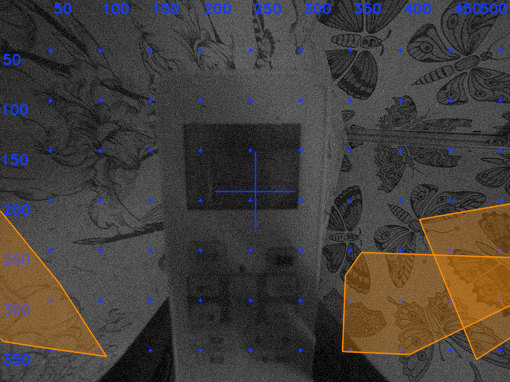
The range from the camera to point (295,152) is 6.2 cm.
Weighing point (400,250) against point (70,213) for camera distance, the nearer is point (70,213).
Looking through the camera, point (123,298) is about 16.1 cm away.
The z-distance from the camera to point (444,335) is 60.7 cm.
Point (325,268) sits 77.8 cm from the camera.
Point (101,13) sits 11.7 cm from the camera.
